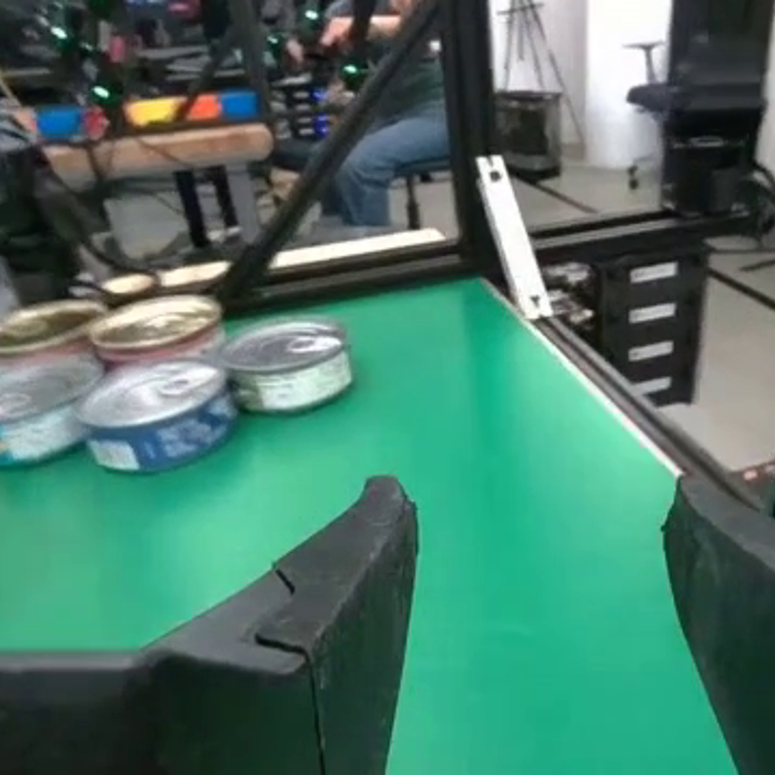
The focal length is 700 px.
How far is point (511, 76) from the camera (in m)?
4.46
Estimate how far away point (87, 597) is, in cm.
30.9
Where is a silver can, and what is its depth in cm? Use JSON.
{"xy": [287, 358], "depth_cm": 43.3}
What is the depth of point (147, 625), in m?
0.29
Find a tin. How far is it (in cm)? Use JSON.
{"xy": [158, 412], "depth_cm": 38.6}
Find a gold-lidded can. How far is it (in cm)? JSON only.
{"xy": [168, 326], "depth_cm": 47.0}
